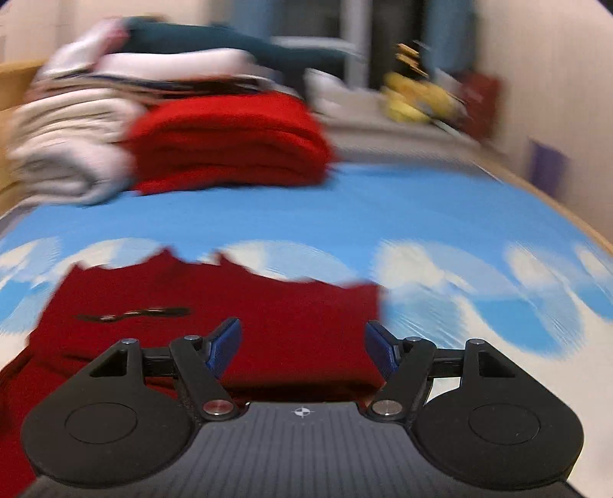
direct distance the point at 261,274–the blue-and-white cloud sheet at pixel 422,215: 0.426 metres
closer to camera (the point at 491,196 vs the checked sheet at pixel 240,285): no checked sheet in this image
